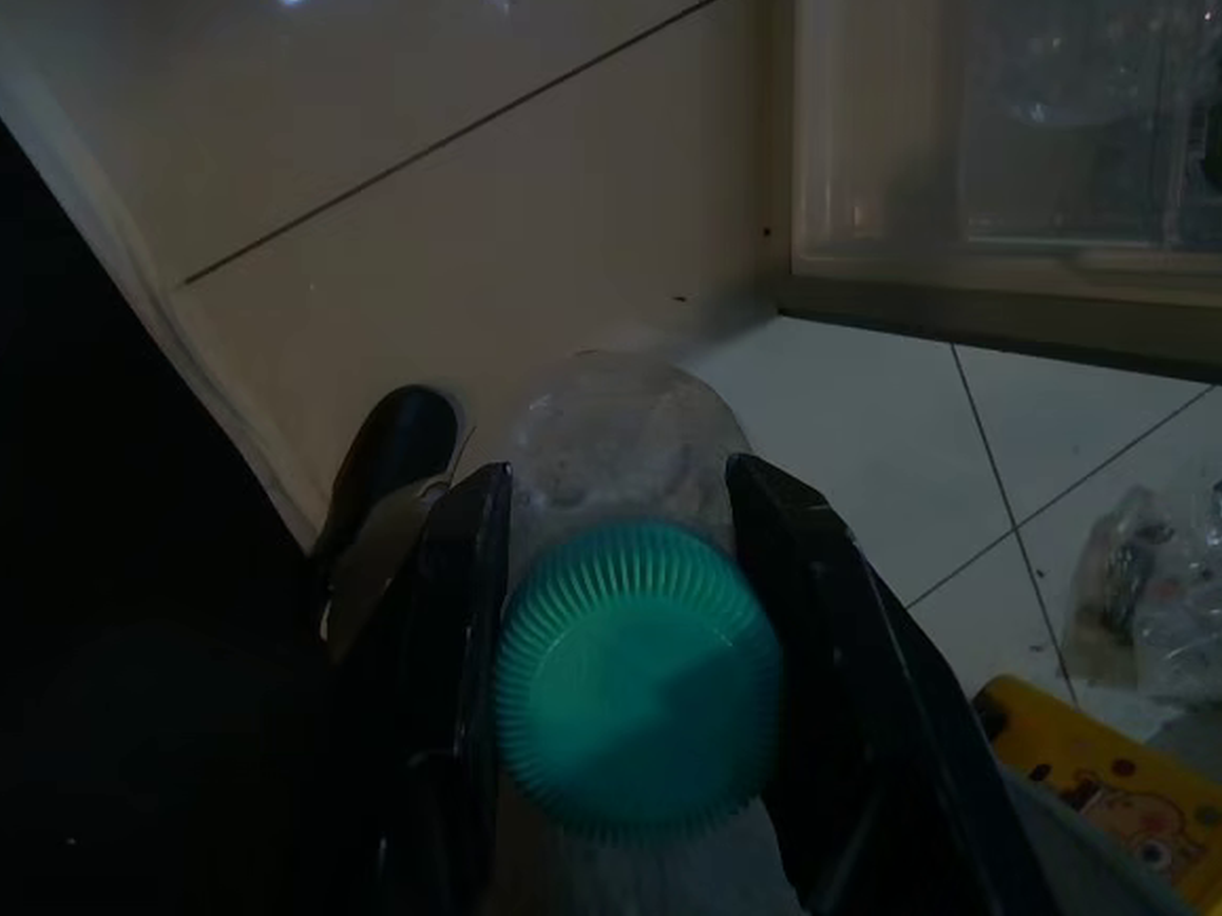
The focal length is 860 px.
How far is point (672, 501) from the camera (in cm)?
10.5
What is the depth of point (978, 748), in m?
0.068
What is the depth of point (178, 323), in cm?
62.3
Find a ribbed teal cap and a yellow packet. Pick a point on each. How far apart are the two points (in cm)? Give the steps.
Ribbed teal cap: pixel (638, 695), depth ≈ 7.8 cm
Yellow packet: pixel (1113, 813), depth ≈ 72.5 cm
Gap in the image plane ≈ 56.1 cm
Depth gap = 72.5 - 7.8 = 64.7 cm
Straight-line distance = √(gap in the image plane² + depth gap²) = √(56.1² + 64.7²) = 85.6 cm
